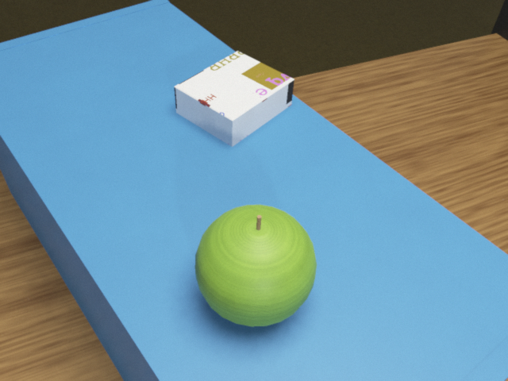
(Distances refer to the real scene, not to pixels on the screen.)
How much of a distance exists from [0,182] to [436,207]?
21.06 inches

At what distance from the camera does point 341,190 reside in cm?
39.7

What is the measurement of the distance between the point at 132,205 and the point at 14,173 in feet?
0.546

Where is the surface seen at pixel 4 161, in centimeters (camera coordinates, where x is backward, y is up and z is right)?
(-51.0, 2.9, -25.3)

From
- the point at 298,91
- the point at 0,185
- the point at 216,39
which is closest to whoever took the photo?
the point at 216,39

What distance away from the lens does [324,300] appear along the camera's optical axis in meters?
0.327

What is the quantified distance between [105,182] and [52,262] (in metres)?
0.221

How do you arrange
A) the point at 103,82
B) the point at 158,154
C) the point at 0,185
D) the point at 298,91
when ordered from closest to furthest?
1. the point at 158,154
2. the point at 103,82
3. the point at 0,185
4. the point at 298,91

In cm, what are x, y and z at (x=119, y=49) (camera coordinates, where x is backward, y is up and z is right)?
(-52.8, 14.8, -14.1)

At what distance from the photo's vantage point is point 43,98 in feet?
1.523

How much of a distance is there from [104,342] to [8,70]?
0.919 feet

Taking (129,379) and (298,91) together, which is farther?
(298,91)

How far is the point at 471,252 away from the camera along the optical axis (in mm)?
359

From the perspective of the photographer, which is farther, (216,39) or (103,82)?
(216,39)

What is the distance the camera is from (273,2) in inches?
104.26

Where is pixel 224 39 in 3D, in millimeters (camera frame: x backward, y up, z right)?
(-2367, 713, -140)

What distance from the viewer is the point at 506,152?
2.396 feet

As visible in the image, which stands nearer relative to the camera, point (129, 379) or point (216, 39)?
point (129, 379)

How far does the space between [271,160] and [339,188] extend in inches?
2.42

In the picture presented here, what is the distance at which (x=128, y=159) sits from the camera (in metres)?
0.412

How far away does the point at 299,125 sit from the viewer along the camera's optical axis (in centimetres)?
45.2

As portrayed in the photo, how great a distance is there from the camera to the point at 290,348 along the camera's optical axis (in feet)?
0.994

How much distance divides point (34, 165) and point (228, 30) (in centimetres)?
215.9
